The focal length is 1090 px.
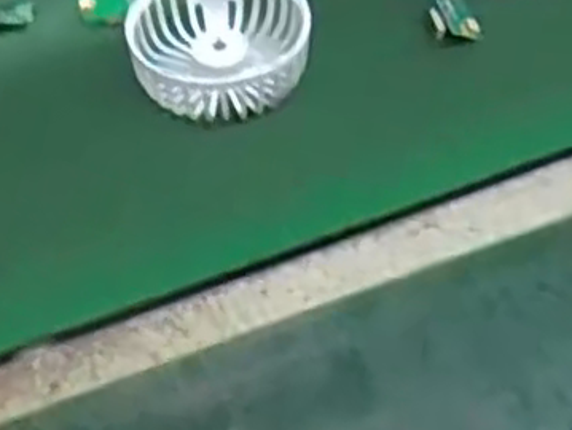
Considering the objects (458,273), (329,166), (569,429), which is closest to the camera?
(569,429)

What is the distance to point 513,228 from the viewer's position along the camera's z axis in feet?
1.55

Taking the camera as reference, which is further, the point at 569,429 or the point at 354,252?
the point at 354,252

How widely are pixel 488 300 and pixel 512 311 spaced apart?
1.0cm

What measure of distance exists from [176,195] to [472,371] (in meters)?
0.17

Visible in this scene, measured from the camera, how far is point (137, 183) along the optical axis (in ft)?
1.73

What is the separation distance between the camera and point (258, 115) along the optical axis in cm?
53.0

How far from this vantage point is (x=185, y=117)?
1.737ft

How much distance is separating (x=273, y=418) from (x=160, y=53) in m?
0.21

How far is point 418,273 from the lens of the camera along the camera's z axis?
1.500 ft

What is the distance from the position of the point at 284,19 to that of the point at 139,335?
0.19 meters

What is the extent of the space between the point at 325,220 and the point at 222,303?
0.08 m

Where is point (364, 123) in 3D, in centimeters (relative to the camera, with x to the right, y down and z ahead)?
(3.7, -4.3, 52.7)

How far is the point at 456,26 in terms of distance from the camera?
563mm

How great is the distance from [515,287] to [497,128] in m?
0.10

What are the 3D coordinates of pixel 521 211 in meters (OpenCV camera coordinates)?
(0.102, -0.001, 0.481)

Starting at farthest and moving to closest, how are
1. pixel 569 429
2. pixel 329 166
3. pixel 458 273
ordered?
pixel 329 166
pixel 458 273
pixel 569 429

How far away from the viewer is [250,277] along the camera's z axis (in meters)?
0.46

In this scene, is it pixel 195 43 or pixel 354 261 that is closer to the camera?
pixel 354 261

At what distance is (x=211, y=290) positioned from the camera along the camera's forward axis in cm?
45.9

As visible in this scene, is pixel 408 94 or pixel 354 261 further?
pixel 408 94

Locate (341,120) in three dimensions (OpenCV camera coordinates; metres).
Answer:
(0.026, -0.045, 0.528)

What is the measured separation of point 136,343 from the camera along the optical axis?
440mm
